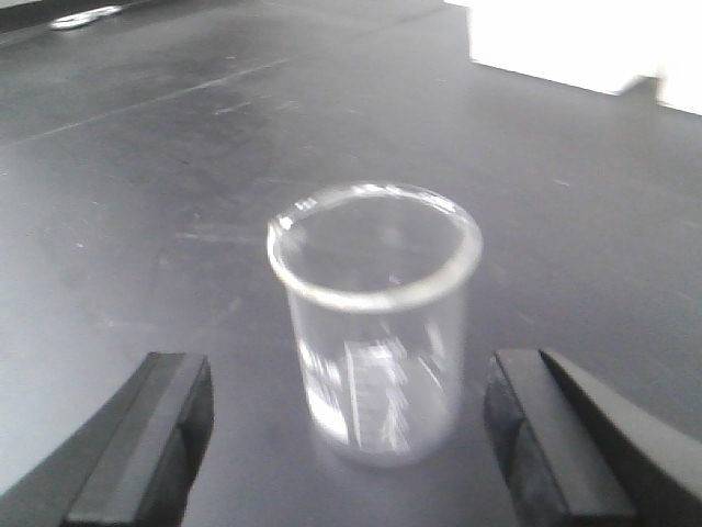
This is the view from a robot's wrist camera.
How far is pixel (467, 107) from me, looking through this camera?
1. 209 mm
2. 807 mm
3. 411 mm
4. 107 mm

3.

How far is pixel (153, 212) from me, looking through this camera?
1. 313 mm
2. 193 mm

1.

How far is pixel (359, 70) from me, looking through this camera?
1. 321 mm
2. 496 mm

2.

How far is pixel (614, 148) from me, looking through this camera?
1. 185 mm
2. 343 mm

2.

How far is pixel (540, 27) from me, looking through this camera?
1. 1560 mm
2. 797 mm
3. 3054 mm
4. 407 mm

4.

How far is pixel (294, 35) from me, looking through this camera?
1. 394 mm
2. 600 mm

2.

